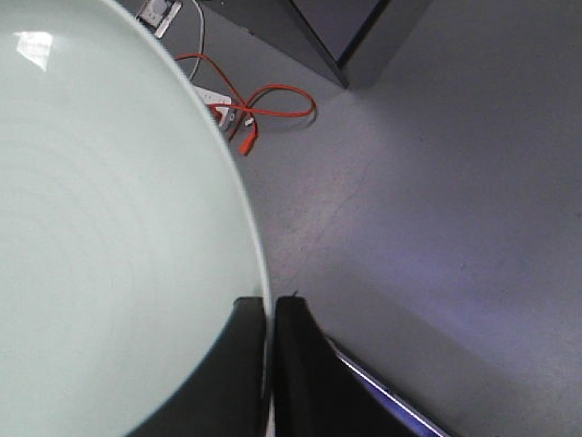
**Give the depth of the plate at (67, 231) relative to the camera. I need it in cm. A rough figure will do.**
15cm

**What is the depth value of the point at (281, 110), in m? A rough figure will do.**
1.30m

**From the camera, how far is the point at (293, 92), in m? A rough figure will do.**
1.34m

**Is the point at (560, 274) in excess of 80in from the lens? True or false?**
false

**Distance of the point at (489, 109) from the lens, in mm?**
1057mm

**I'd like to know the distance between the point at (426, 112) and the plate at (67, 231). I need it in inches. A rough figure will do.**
42in

